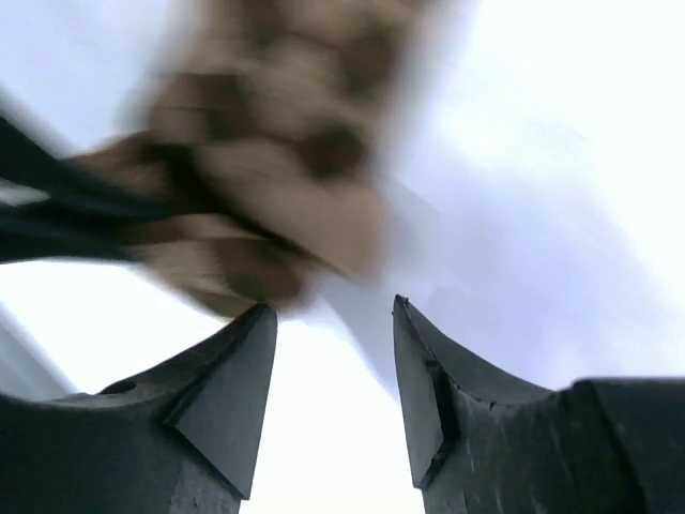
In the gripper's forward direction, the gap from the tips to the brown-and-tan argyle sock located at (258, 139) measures 0.030 m.
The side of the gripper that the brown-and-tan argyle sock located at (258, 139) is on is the left.
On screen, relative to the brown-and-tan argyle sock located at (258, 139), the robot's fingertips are lower.
